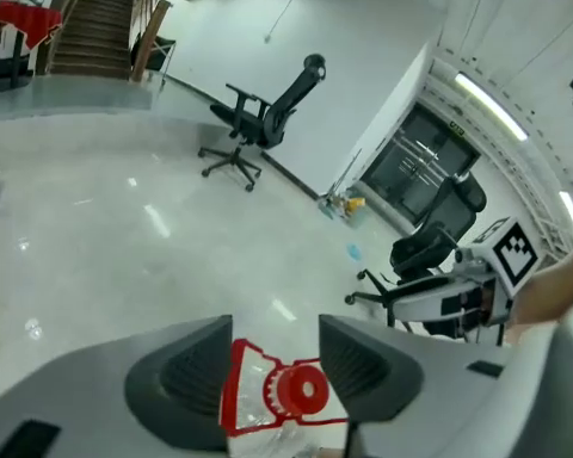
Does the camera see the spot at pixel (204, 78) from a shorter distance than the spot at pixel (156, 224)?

no

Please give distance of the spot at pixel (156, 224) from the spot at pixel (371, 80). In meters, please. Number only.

2.31

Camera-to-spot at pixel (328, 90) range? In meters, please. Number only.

1.72

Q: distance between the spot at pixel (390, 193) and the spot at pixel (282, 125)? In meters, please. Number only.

3.72

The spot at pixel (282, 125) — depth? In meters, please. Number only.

1.27

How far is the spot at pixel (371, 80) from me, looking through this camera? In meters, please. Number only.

1.49

